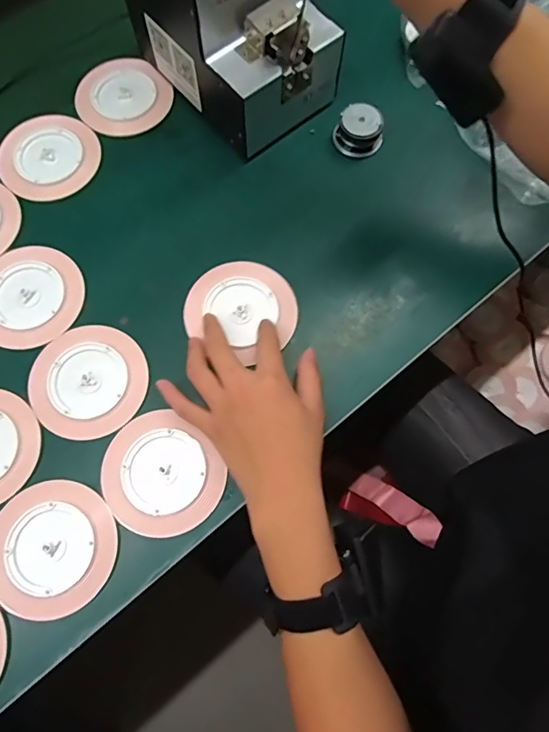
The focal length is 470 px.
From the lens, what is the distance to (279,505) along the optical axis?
1.114ft

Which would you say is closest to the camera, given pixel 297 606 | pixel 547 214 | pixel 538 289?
pixel 297 606

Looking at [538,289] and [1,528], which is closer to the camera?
[1,528]

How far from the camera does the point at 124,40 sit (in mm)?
518

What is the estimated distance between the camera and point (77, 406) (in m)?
0.409

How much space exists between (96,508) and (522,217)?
0.484m

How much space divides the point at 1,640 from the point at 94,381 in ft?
0.683

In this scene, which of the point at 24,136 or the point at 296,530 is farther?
the point at 24,136

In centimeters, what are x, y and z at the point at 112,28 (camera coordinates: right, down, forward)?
(-17.8, -37.1, 52.2)

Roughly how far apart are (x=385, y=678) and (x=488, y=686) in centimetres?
9.6

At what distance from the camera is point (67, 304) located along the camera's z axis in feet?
1.444

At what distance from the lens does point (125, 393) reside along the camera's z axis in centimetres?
41.3

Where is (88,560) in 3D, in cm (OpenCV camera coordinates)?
(-14.7, 15.3, 37.5)

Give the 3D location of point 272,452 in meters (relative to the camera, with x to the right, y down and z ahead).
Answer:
(-0.002, 0.063, 0.347)

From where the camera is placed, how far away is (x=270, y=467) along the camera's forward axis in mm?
345

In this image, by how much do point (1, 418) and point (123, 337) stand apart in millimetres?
123

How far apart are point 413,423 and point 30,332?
423mm

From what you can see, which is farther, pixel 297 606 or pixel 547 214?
pixel 547 214

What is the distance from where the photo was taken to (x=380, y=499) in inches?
23.11

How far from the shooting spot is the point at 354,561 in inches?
14.18

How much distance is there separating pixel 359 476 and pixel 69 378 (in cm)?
41.9

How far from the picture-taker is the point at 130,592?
370 mm

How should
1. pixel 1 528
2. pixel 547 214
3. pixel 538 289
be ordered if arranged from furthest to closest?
pixel 538 289
pixel 547 214
pixel 1 528
